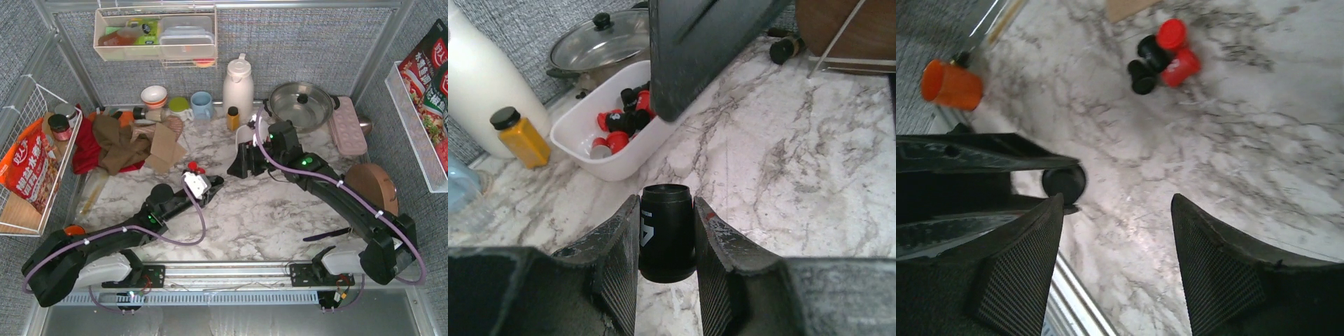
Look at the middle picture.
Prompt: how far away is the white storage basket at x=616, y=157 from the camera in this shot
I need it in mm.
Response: around 366 mm

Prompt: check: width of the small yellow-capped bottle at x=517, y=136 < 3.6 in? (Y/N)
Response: Y

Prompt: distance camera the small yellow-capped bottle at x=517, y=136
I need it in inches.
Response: around 16.8 in

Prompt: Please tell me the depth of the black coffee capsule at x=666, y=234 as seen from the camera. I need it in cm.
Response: around 12.7 cm

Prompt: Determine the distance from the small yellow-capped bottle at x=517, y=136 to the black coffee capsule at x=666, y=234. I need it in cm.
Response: around 39.3 cm

